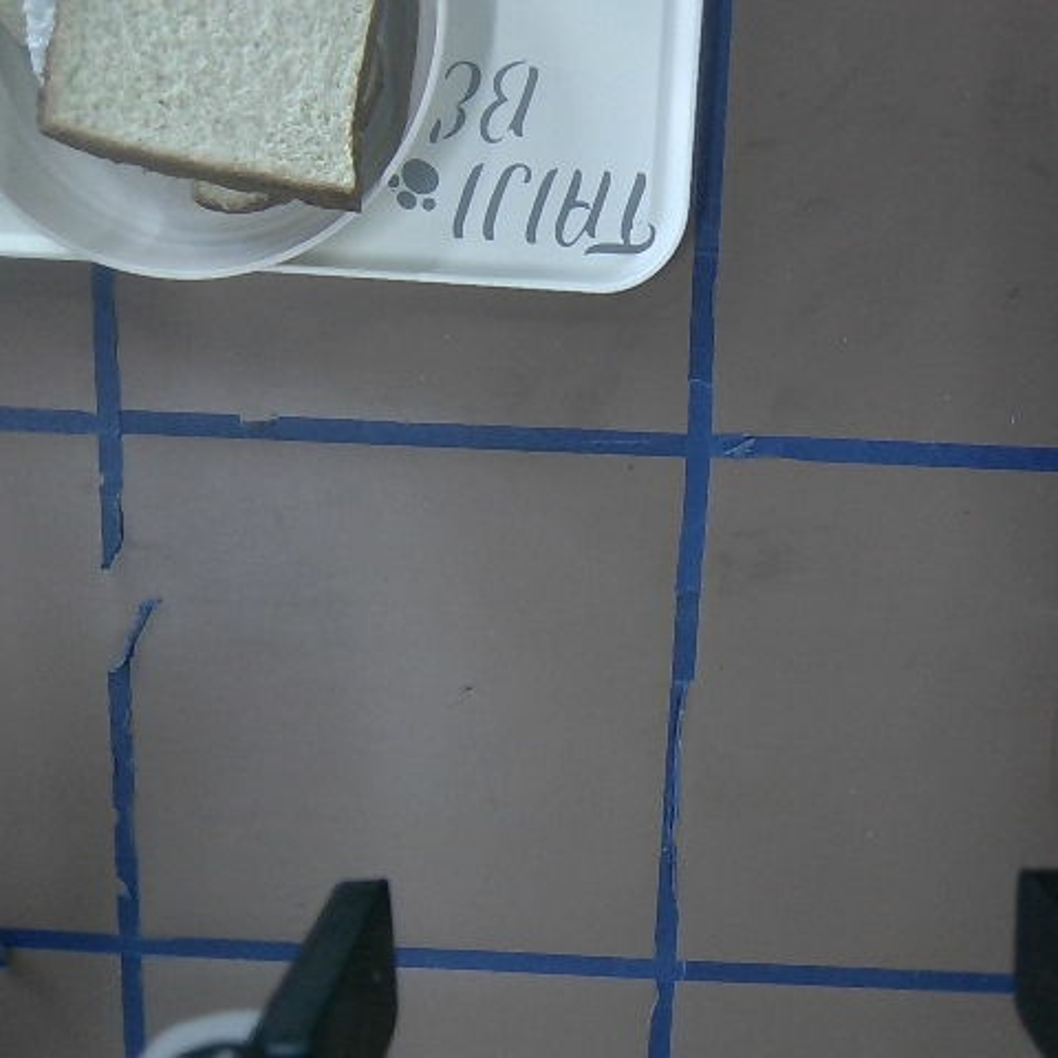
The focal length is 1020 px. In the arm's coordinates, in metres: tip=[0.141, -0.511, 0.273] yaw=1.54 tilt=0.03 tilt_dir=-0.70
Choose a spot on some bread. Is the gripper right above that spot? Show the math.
Bread: pixel (236, 93)
Where the gripper would land: (663, 591)
Gap right in the picture ≈ -0.139 m
Gap up in the picture ≈ 0.182 m
Picture right, in the arm's axes = (cos(yaw), sin(yaw)) = (cos(1.54), sin(1.54)) = (0.031, 1.000)
Picture up, in the arm's axes = (-sin(yaw), cos(yaw)) = (-1.000, 0.031)
Move = gap right × picture right + gap up × picture up = -0.139 × (0.031, 1.000) + 0.182 × (-1.000, 0.031) = (-0.186, -0.133) m
New position = tip + move = (0.141, -0.511) + (-0.186, -0.133) = (-0.045, -0.644) m
Length of the move = √((-0.186)² + (-0.133)²) = 0.229 m
Lined up (within 0.02 m)? 0.229 ≥ 0.02, so no
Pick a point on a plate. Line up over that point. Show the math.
Plate: pixel (128, 219)
Where the gripper would land: (663, 591)
Gap right in the picture ≈ -0.213 m
Gap up in the picture ≈ 0.157 m
Picture right, in the arm's axes = (cos(yaw), sin(yaw)) = (cos(1.54), sin(1.54)) = (0.031, 1.000)
Picture up, in the arm's axes = (-sin(yaw), cos(yaw)) = (-1.000, 0.031)
Move = gap right × picture right + gap up × picture up = -0.213 × (0.031, 1.000) + 0.157 × (-1.000, 0.031) = (-0.164, -0.208) m
New position = tip + move = (0.141, -0.511) + (-0.164, -0.208) = (-0.023, -0.719) m
Length of the move = √((-0.164)² + (-0.208)²) = 0.265 m
Already lined up (within 0.02 m)? 0.265 ≥ 0.02, so no
